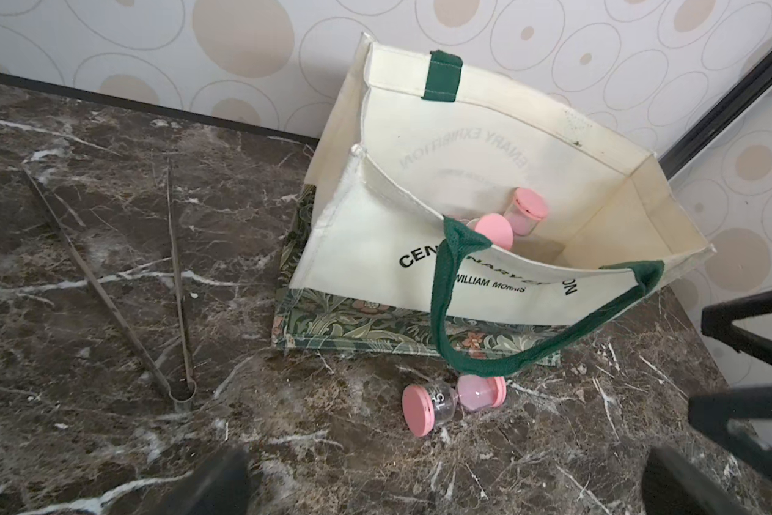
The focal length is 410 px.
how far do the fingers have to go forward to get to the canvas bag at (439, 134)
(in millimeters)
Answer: Around 332 mm to go.
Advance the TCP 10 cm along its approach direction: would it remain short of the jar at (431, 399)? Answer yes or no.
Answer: yes
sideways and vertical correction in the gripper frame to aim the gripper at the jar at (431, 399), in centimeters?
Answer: It's 1.2 cm to the left and 20.0 cm down in the gripper's frame.
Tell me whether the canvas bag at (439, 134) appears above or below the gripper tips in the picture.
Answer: The canvas bag at (439, 134) appears above the gripper tips in the picture.
